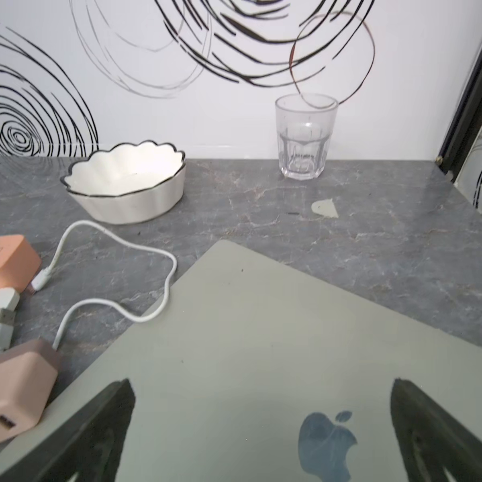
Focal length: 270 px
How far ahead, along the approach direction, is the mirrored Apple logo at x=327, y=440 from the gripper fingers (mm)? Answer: 25 mm from the fingertips.
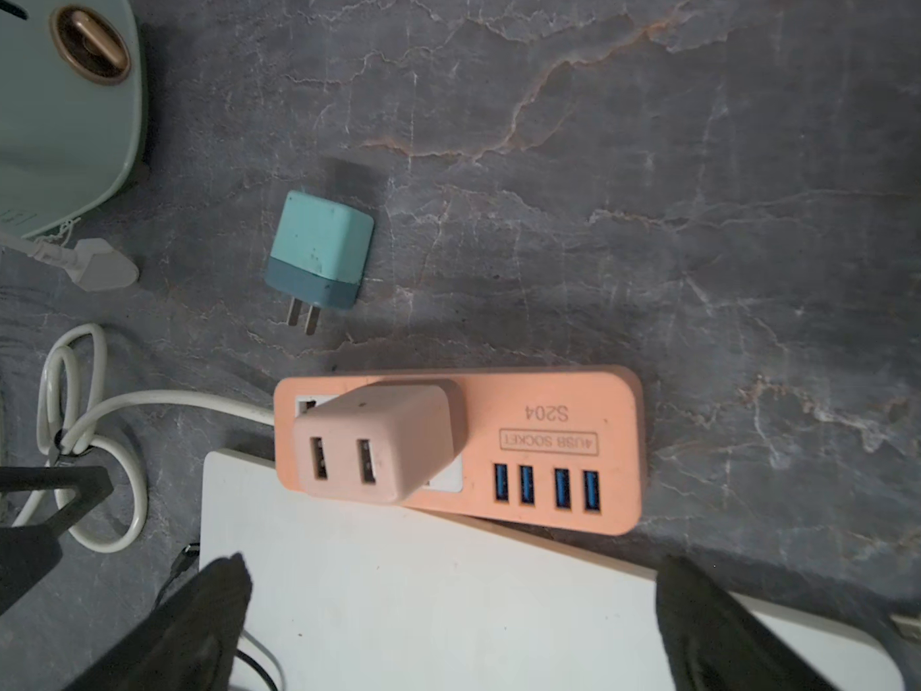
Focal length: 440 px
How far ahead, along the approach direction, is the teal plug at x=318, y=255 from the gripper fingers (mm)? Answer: 132 mm from the fingertips.
